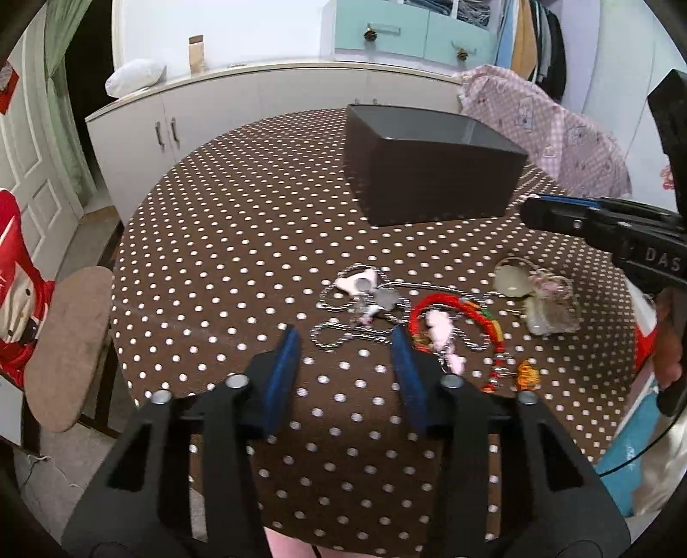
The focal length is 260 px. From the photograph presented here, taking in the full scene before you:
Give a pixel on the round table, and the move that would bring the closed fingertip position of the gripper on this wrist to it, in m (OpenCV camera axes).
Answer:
[223, 223], offset (-0.090, -0.066, 0.052)

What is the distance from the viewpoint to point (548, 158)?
0.581m

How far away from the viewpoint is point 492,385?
11.0 centimetres

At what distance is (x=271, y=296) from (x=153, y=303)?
7.7 cm

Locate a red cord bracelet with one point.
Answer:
[451,309]

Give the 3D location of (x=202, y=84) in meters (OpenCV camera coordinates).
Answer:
(-0.487, -0.618, 0.648)

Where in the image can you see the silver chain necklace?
[360, 285]

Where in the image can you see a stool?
[69, 343]

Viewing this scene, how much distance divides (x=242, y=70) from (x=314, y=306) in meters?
0.913

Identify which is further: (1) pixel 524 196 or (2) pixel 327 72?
(2) pixel 327 72

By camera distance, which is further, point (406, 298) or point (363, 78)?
point (363, 78)

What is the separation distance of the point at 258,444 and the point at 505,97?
1.114 m

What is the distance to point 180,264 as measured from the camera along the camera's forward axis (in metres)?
0.153

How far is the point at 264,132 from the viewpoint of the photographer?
1.046ft

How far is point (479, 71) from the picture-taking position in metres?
0.759

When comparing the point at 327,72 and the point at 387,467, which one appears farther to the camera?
the point at 327,72

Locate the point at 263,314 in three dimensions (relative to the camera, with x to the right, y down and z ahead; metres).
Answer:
(-0.043, 0.026, 0.134)

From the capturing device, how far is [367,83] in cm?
78.6

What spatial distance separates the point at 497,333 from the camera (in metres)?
0.126

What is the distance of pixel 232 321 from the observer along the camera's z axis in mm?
129

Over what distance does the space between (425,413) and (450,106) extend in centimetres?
115.4
